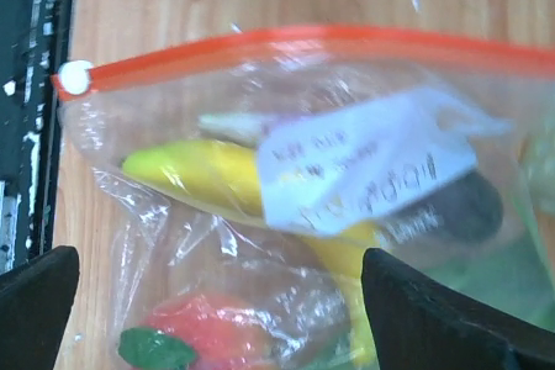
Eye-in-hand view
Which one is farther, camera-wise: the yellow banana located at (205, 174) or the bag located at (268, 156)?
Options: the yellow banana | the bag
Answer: the yellow banana
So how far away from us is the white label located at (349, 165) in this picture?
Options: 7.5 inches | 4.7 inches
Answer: 7.5 inches
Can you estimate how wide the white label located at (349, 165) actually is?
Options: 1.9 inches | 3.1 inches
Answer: 1.9 inches
